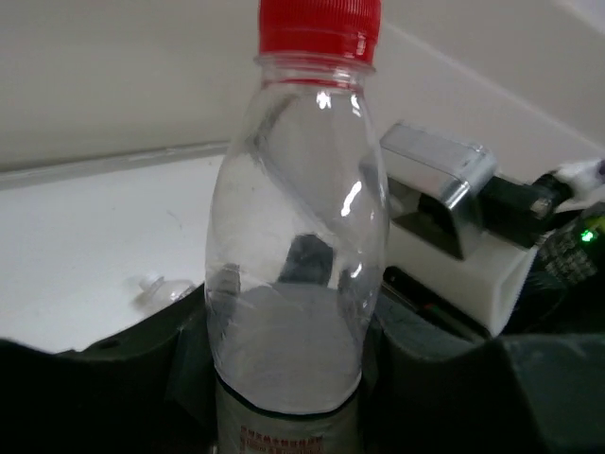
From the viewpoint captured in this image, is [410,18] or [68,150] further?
[410,18]

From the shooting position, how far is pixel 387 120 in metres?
0.74

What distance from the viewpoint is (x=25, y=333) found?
0.44m

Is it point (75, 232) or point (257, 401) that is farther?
point (75, 232)

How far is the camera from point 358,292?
3.40 inches

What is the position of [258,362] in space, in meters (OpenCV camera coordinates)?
(-0.010, 0.029, 0.082)

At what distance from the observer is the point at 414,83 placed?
69.5cm

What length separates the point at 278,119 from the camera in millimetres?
82

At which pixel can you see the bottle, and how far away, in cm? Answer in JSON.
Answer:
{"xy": [298, 237], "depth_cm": 7.9}

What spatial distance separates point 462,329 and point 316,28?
0.13 m

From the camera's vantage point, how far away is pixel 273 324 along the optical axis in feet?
0.27

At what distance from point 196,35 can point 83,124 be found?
0.781 feet

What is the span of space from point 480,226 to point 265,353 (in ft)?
0.34

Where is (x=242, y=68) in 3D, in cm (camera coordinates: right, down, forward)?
(-12.6, -32.9, 74.0)

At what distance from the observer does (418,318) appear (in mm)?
91

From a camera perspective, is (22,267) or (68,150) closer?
(22,267)

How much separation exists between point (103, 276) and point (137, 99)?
0.31 m

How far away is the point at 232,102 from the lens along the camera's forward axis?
79.8 centimetres
